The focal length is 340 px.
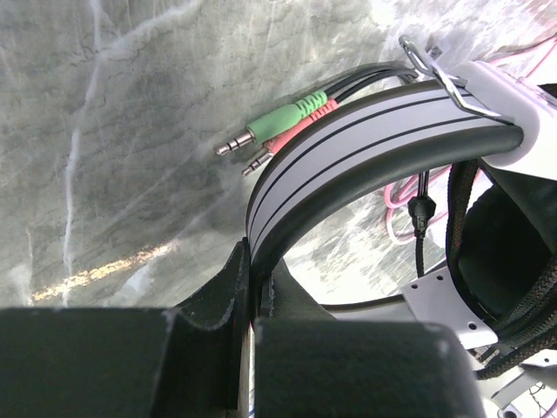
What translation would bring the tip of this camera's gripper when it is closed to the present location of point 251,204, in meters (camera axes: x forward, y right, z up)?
(-0.022, -0.004, 0.020)

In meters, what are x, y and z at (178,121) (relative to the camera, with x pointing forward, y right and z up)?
(0.109, -0.032, 0.029)

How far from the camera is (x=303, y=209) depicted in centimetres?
9.6

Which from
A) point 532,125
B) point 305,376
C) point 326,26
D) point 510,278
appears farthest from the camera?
point 510,278

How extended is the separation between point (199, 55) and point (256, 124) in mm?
33

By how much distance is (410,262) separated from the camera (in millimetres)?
434

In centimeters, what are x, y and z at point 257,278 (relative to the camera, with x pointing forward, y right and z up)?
(10.6, -0.6, -2.1)

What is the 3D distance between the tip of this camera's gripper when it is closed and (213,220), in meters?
0.026

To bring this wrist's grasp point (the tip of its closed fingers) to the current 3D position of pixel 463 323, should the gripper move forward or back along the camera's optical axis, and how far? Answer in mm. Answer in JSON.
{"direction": "forward", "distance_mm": 30}

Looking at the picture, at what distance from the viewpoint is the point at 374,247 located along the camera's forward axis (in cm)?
31.1

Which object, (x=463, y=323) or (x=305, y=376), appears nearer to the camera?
(x=305, y=376)

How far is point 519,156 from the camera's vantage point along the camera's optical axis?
86 millimetres

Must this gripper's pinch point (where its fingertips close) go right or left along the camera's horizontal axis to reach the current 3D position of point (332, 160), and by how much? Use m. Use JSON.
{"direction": "right", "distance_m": 0.022}

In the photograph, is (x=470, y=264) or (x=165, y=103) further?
(x=470, y=264)

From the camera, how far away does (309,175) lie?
3.91 inches

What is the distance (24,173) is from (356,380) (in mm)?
99

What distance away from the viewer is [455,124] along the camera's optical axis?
0.088m

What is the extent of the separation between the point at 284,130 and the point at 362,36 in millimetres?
49

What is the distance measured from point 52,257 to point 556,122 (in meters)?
0.152

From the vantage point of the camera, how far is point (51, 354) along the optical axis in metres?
0.032

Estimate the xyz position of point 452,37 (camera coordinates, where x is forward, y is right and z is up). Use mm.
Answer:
(172, 89, 89)

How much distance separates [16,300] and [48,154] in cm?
5.8

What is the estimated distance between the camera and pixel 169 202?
0.128 metres

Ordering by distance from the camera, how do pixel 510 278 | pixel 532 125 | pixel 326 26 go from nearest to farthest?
pixel 532 125, pixel 326 26, pixel 510 278

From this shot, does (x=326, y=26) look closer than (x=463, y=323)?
Yes

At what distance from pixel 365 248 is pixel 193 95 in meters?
0.228

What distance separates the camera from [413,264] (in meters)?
0.451
